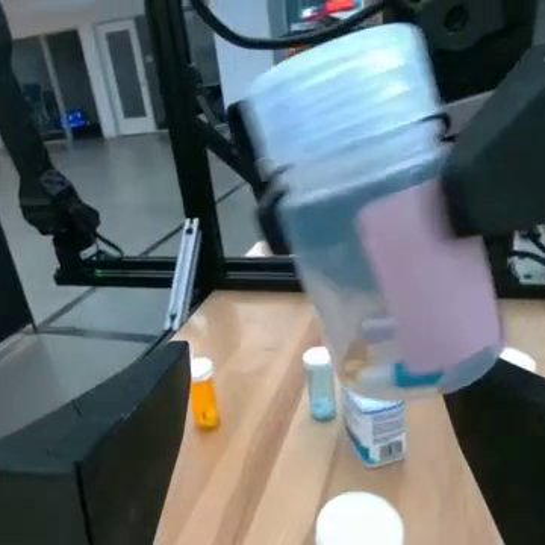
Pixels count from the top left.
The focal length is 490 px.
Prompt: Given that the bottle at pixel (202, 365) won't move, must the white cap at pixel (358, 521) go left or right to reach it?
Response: left

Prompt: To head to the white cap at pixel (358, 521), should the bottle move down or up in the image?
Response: down

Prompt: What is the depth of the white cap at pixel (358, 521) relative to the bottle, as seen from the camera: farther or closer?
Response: closer

